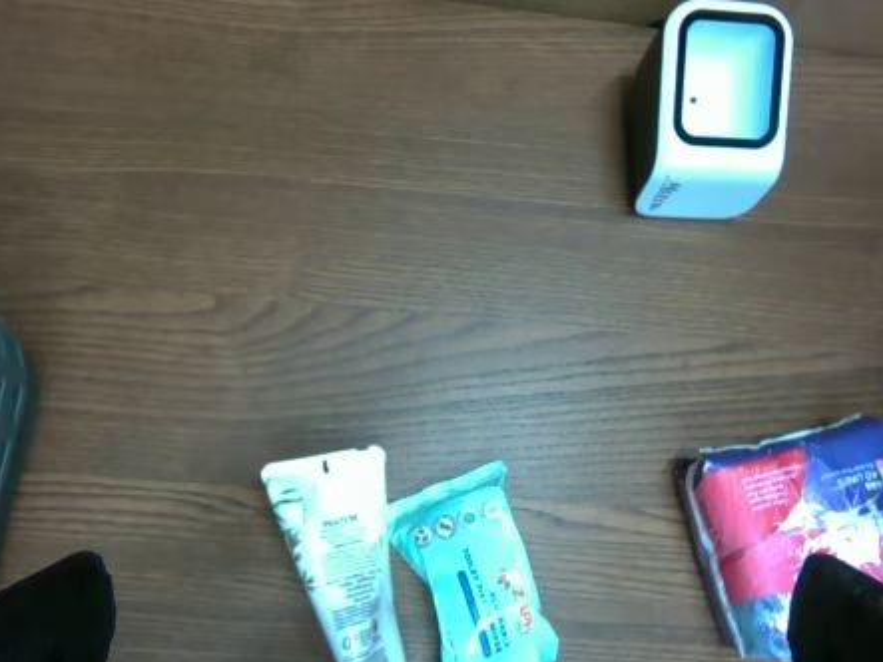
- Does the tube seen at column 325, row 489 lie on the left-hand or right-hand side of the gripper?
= left
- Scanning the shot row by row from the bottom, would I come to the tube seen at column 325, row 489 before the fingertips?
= no
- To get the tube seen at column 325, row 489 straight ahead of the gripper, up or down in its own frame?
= down
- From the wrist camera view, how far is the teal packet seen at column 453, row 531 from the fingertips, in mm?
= 301
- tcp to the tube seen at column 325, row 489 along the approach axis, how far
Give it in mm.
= 240
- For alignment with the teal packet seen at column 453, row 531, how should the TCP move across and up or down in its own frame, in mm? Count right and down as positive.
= 7, 191
